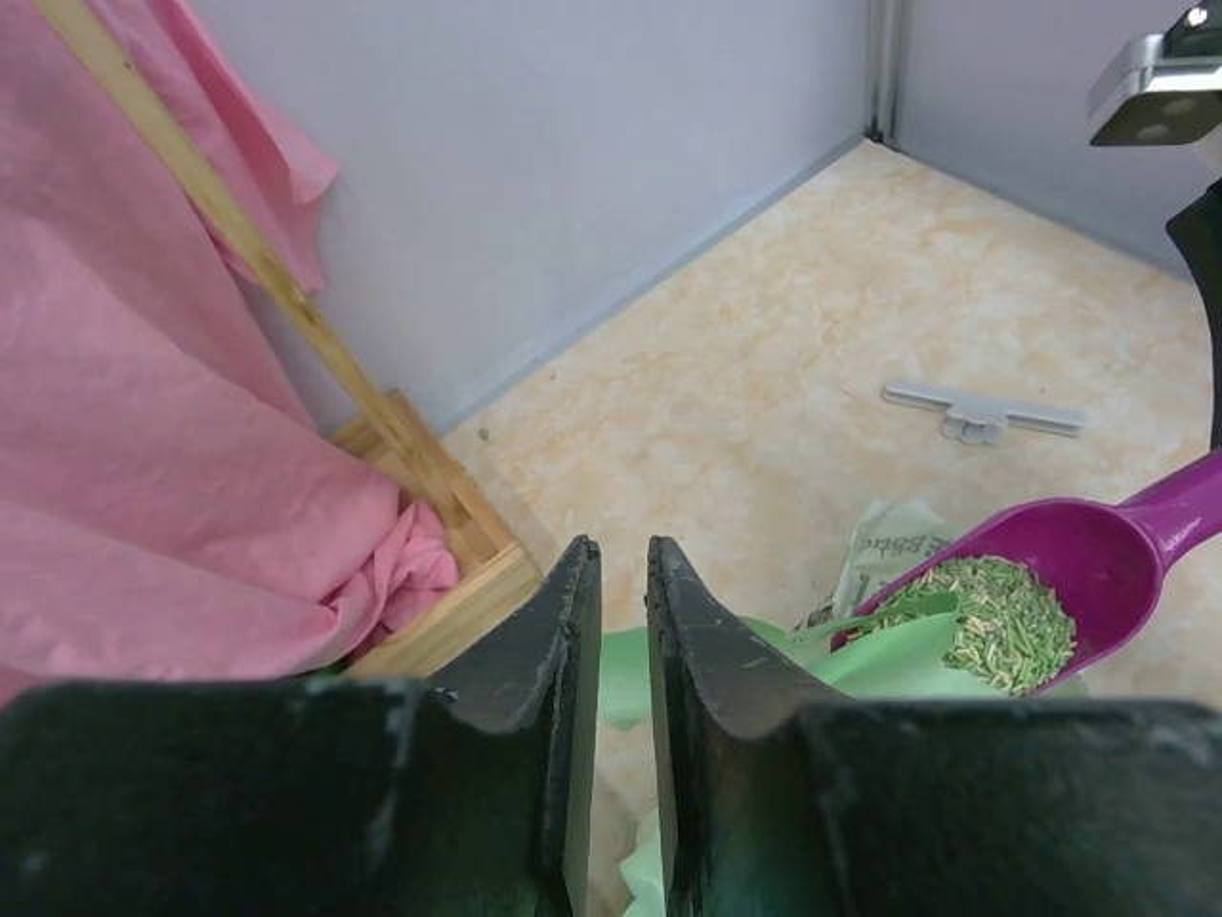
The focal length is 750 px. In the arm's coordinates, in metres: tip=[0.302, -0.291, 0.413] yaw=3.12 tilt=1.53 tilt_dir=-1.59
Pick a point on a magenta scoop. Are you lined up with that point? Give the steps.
Magenta scoop: at (1104, 554)
Spot straight below the gripper: (773, 879)
Error right in the image: about 0.143 m
Error up in the image: about 0.059 m
Image right, in the arm's axes = (cos(yaw), sin(yaw)) = (cos(3.12), sin(3.12)) = (-1.000, 0.022)
Image up, in the arm's axes = (-sin(yaw), cos(yaw)) = (-0.022, -1.000)
Move = error right * image right + error up * image up = 0.143 * (-1.000, 0.022) + 0.059 * (-0.022, -1.000) = (-0.144, -0.056) m
New position = tip + move = (0.302, -0.291) + (-0.144, -0.056) = (0.158, -0.347) m
Length of the move = sqrt((-0.144)^2 + (-0.056)^2) = 0.155 m
Lined up (within 0.02 m)? 0.155 >= 0.02, so no
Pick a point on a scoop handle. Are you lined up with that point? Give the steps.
Scoop handle: at (1177, 511)
Spot straight below the gripper: (773, 879)
Error right in the image: about 0.163 m
Error up in the image: about 0.064 m
Image right, in the arm's axes = (cos(yaw), sin(yaw)) = (cos(3.12), sin(3.12)) = (-1.000, 0.022)
Image up, in the arm's axes = (-sin(yaw), cos(yaw)) = (-0.022, -1.000)
Move = error right * image right + error up * image up = 0.163 * (-1.000, 0.022) + 0.064 * (-0.022, -1.000) = (-0.164, -0.060) m
New position = tip + move = (0.302, -0.291) + (-0.164, -0.060) = (0.138, -0.351) m
Length of the move = sqrt((-0.164)^2 + (-0.060)^2) = 0.175 m
Lined up (within 0.02 m)? 0.175 >= 0.02, so no
